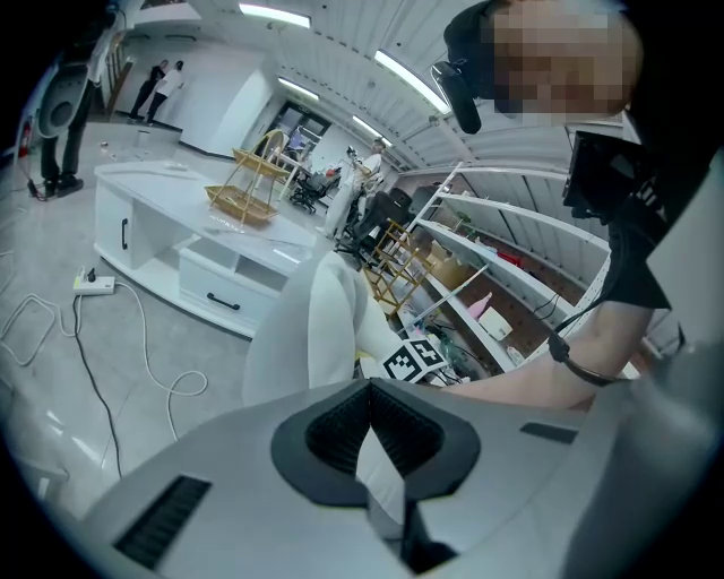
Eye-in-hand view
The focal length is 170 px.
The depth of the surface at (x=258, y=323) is 59.5 centimetres.
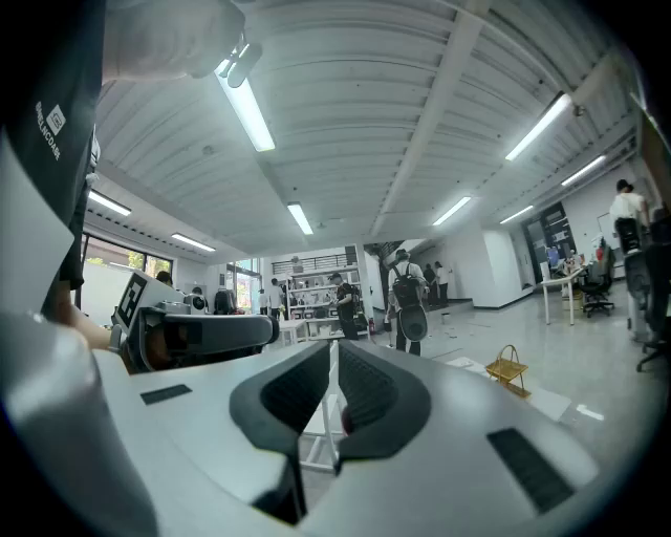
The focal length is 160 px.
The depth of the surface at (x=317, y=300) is 387.6 centimetres.
